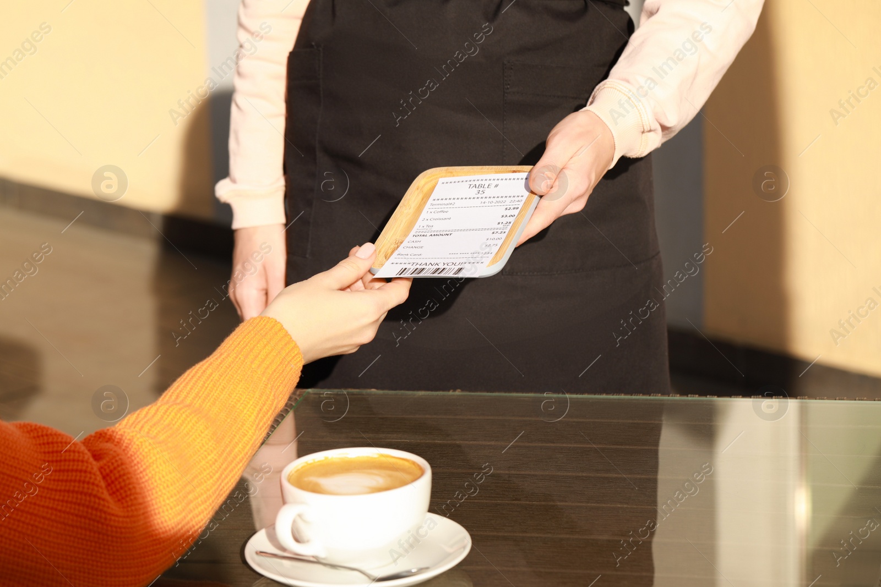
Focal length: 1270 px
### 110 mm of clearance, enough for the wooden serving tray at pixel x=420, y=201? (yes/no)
no

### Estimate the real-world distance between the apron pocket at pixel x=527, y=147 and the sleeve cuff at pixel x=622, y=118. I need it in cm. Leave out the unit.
11.7

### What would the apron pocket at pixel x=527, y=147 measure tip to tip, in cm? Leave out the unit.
22.4

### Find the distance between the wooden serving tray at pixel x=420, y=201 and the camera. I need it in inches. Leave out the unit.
47.7

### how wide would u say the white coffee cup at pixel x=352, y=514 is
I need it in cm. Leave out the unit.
10.8

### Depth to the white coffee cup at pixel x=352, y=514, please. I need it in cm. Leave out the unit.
87.3

